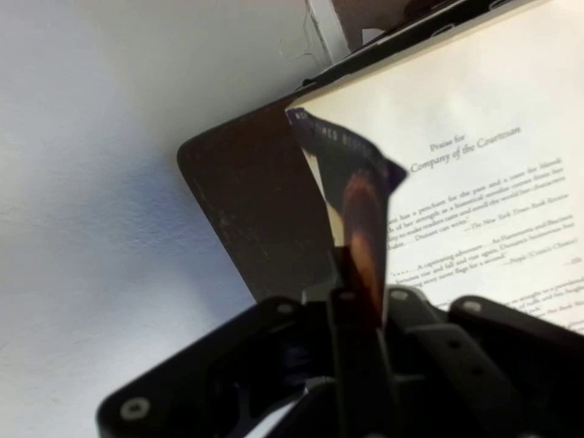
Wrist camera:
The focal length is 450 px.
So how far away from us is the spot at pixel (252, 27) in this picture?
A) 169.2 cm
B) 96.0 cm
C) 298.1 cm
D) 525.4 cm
B
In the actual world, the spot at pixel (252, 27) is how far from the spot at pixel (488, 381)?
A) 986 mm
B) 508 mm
A
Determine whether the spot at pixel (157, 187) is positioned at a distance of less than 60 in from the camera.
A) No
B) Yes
B
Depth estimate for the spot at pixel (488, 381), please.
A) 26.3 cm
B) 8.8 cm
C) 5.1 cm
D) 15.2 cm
B
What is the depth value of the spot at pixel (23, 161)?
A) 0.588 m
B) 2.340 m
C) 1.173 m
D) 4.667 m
A
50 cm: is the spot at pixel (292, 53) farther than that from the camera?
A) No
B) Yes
B
